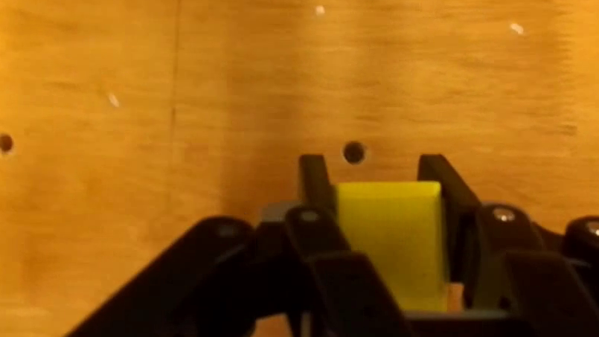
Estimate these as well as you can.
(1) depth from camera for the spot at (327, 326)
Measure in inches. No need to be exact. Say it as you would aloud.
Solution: three inches
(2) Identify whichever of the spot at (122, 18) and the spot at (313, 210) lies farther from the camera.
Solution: the spot at (122, 18)
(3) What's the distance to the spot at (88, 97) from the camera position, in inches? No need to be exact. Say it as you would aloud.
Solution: ten inches
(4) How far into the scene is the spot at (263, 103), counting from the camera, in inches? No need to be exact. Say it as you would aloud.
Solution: ten inches
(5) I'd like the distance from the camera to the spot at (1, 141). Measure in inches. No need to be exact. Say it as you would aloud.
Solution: ten inches
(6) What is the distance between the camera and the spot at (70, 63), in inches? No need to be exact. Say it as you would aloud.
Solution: ten inches
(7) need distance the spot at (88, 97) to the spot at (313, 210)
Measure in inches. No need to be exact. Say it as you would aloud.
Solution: seven inches
